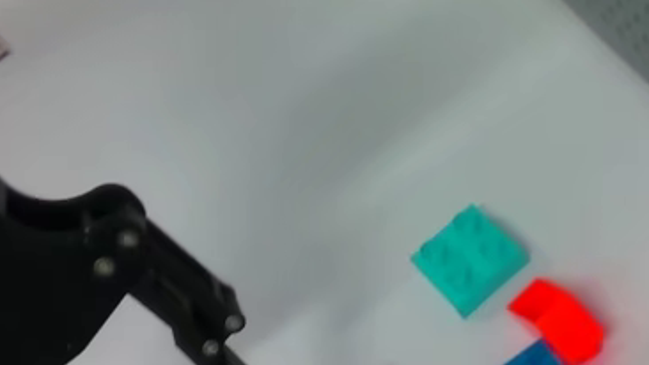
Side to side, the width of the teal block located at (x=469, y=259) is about thirty-four millimetres.
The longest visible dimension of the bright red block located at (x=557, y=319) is thirty-four millimetres.
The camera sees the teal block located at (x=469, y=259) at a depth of three hundred eighty-two millimetres.
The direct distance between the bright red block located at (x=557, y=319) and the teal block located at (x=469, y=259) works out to forty-nine millimetres.
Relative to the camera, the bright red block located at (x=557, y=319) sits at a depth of three hundred forty-four millimetres.
